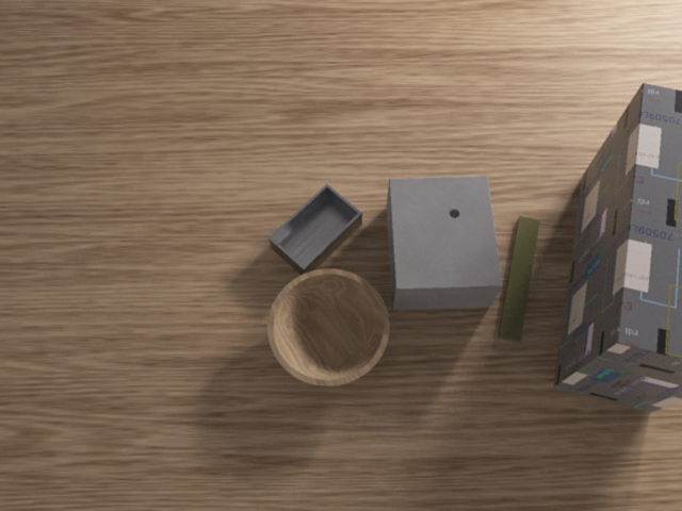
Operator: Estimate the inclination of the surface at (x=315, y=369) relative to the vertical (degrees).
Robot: 34°
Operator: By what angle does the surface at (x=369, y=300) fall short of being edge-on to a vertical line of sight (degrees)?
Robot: 32°
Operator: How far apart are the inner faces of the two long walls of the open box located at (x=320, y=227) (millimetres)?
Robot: 39 mm
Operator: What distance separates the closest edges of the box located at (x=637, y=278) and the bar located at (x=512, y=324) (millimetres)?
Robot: 33 mm
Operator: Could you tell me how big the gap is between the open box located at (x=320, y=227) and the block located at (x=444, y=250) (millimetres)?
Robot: 23 mm
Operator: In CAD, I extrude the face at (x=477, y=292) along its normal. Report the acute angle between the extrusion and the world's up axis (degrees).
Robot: 89°
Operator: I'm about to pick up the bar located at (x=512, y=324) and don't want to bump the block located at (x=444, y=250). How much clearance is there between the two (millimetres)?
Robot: 11 mm
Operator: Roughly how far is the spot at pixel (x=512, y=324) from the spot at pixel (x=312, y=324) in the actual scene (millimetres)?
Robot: 171 mm
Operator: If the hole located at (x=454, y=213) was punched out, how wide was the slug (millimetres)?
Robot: 9 mm
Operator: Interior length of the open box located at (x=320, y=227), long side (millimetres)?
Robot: 70 mm
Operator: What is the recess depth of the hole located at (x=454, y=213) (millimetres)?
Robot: 4 mm
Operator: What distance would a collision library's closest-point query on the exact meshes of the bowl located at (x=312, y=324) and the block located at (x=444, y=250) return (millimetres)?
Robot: 10 mm
